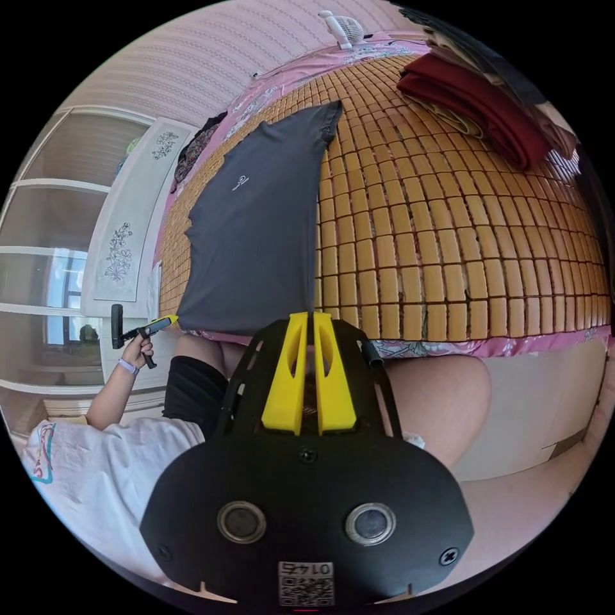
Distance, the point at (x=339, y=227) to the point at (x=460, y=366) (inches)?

11.9in.

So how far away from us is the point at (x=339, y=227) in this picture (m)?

0.295m.

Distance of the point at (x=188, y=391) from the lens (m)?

0.475m.

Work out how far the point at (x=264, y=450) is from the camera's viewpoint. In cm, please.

4.5cm.

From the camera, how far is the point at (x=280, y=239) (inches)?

14.6in.

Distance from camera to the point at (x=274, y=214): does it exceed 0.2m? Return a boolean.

True

